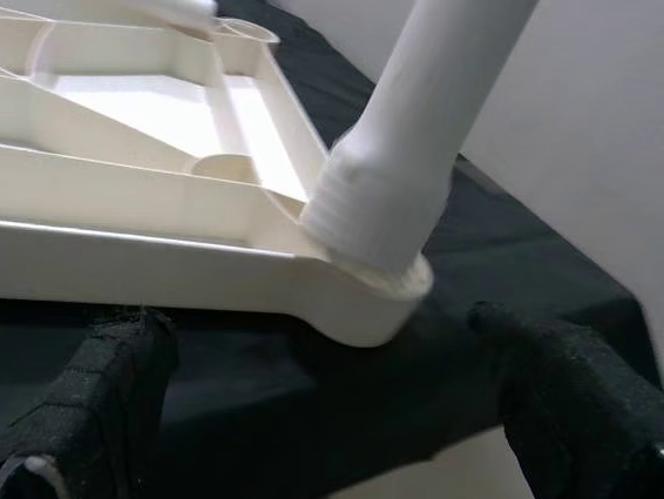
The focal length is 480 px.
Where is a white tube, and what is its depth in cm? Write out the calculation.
Location: (375, 204)
Edge pixels: (372, 95), (464, 139)
Apparent size = sqrt((464 - 372)^2 + (139 - 95)^2) = 102 px
Real size: about 4.4 cm
Distance from the camera = focal length * real size / apparent size = 480 * 4.4 / 102 = 20.7 cm
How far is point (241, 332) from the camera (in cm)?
22.6
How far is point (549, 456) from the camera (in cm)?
7.7
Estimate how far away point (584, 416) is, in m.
0.07
